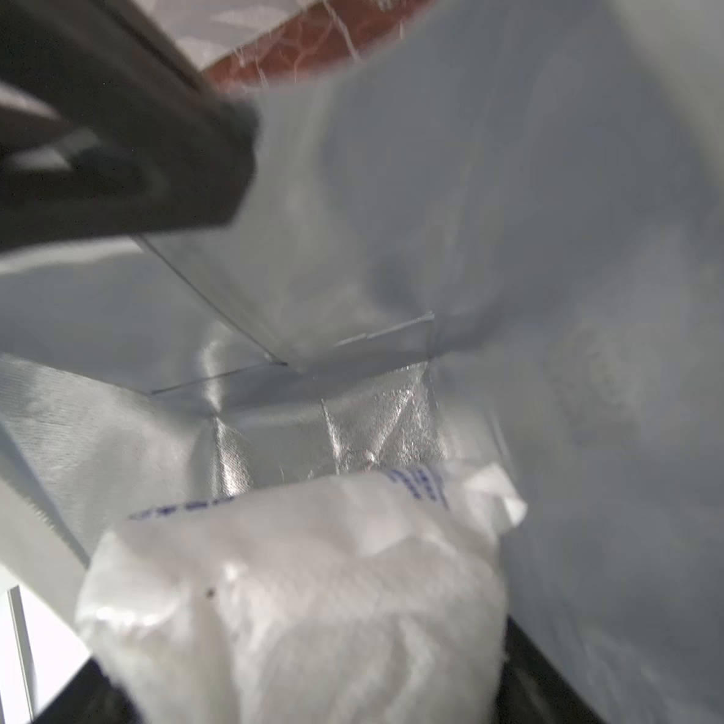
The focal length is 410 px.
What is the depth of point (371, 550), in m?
0.061
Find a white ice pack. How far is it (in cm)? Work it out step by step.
Location: (313, 600)
Endpoints: (81, 593), (506, 593)
Span in the image = 506 − 81 = 425 px
Actual span ≈ 6.1 cm
Depth = focal length × actual span / span in the image = 410 × 6.1 / 425 = 5.9 cm
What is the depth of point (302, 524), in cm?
6.4
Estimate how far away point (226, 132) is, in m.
0.067
